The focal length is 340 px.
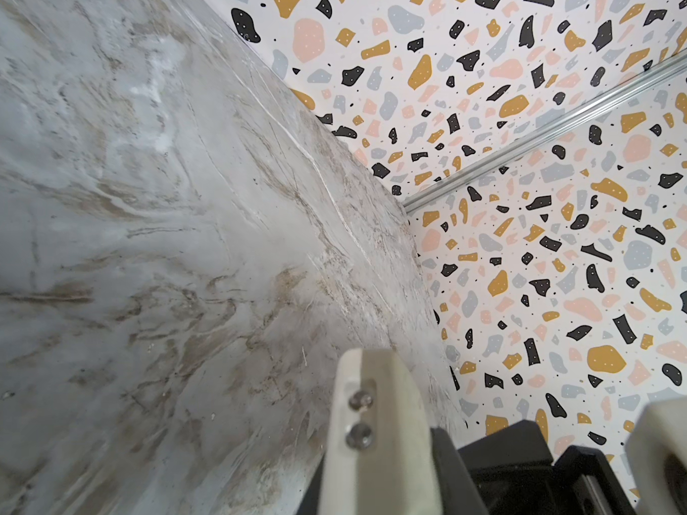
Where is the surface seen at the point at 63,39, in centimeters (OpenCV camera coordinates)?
(-18.8, -13.9, 25.9)

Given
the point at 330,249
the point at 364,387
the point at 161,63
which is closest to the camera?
the point at 364,387

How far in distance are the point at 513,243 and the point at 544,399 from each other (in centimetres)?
32.8

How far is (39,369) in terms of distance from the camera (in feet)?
0.595

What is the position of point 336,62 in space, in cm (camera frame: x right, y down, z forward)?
(-0.8, -30.0, 56.8)

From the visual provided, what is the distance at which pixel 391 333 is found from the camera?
0.525 m

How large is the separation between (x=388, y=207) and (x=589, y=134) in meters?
0.502

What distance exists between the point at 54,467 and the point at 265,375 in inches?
5.41

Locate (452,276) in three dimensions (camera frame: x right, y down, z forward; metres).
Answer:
(0.279, 0.047, 0.836)

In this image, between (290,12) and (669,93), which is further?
(669,93)

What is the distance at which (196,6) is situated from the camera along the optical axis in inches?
16.34

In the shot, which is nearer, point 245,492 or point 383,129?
point 245,492

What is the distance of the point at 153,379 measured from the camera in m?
0.221

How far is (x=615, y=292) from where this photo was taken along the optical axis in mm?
647

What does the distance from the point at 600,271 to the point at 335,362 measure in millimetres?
636

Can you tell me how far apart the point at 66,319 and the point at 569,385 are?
79.2 cm

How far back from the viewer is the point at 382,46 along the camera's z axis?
0.556 meters

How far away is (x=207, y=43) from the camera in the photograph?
404mm

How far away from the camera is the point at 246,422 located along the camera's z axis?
261mm

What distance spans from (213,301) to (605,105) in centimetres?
89.6

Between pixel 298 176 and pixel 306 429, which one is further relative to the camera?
pixel 298 176

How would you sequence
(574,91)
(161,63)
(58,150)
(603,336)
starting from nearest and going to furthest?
(58,150) < (161,63) < (603,336) < (574,91)

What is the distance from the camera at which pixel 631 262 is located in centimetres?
64.3
